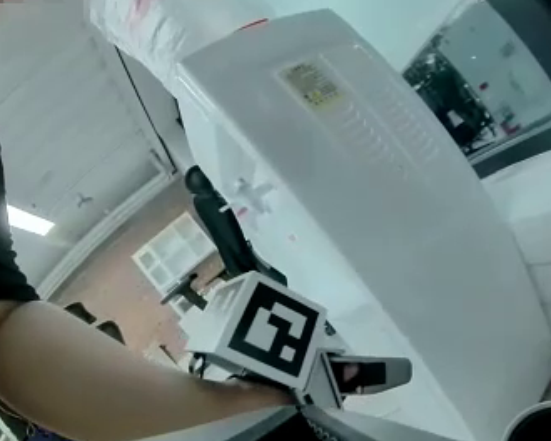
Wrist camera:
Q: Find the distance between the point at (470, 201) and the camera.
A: approximately 0.317 m
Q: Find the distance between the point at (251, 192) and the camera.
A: approximately 0.360 m
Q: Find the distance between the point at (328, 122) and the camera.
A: approximately 0.302 m
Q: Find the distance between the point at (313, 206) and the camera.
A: approximately 0.273 m
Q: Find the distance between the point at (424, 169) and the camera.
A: approximately 0.313 m
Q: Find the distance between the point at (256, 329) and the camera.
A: approximately 0.149 m
